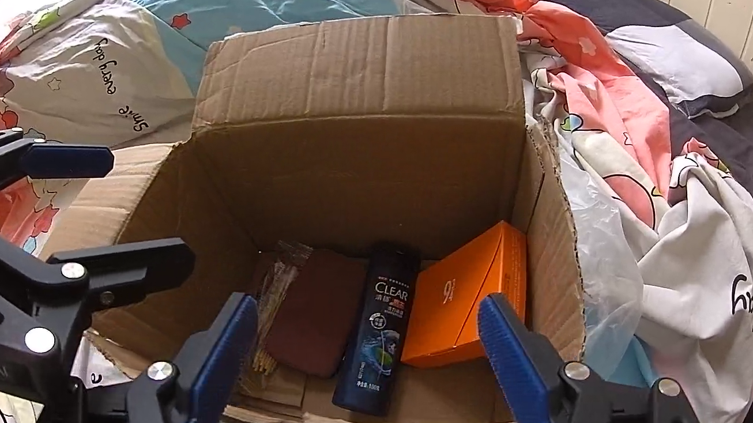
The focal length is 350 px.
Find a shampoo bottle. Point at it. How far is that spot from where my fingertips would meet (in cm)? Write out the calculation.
Where the fingertips would meet: at (368, 304), depth ≈ 12.9 cm
Shampoo bottle: at (377, 331), depth ≈ 24.9 cm
Ahead = object depth - fingertip depth = 24.9 - 12.9 = 12.0 cm
Right of the fingertips ≈ 0.8 cm
Down from the fingertips ≈ 5.5 cm
Distance = √(ahead² + right² + down²) = √(12.0² + 0.8² + 5.5²) = 13.2 cm
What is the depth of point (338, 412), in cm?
23.5
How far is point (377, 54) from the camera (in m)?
0.213
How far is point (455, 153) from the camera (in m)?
0.214
